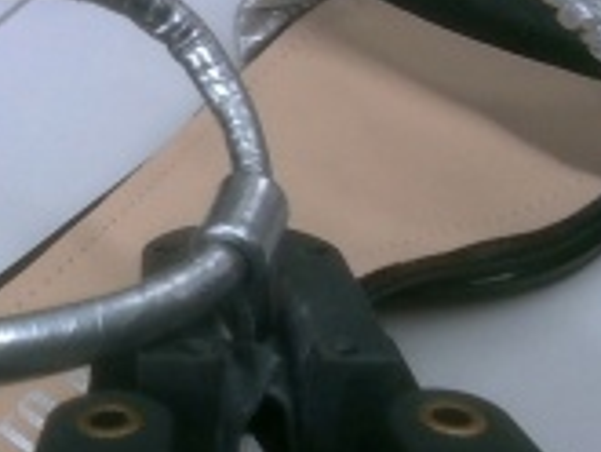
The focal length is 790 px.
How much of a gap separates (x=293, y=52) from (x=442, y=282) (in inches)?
2.43

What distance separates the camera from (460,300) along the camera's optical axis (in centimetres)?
17.3

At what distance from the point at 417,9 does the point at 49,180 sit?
9.4 cm

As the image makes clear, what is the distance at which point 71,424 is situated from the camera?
6.8cm

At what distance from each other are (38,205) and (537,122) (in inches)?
4.36

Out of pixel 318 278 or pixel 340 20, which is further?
pixel 340 20

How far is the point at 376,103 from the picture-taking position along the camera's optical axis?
0.180 metres

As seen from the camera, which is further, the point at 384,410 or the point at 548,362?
the point at 548,362

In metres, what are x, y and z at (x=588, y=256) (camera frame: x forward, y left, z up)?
(0.173, -0.057, -0.006)

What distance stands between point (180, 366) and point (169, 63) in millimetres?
130

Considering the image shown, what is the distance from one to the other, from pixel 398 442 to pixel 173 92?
13.7 centimetres

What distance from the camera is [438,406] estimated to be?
0.075 meters

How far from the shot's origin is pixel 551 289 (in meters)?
0.175

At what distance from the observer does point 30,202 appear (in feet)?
0.581

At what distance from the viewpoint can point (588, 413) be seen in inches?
6.49

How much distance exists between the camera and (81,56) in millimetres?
194

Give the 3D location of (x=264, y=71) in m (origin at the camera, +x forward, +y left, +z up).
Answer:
(0.182, 0.009, 0.035)

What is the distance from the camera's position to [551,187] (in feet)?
0.562

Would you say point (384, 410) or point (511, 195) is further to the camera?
point (511, 195)

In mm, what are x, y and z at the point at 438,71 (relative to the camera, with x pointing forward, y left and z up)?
(185, -30, 34)
